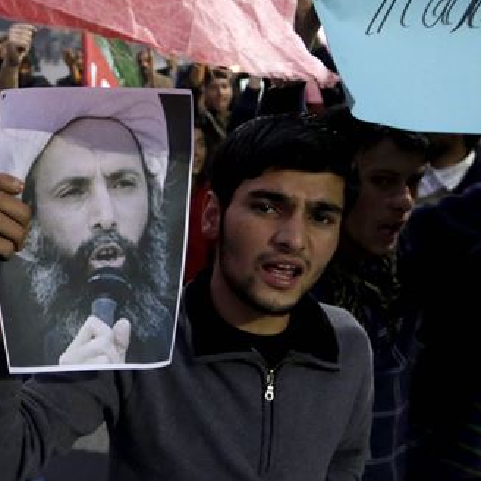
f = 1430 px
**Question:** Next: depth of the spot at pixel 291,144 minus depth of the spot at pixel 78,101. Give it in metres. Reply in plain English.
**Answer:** The depth gap between the spot at pixel 78,101 and the farther spot at pixel 291,144 is 0.4 metres.

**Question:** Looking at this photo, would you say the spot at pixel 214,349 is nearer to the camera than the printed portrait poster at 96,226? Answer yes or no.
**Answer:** No

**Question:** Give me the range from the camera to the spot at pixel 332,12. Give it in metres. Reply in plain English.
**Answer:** Measured from the camera, the spot at pixel 332,12 is 2.0 metres away.

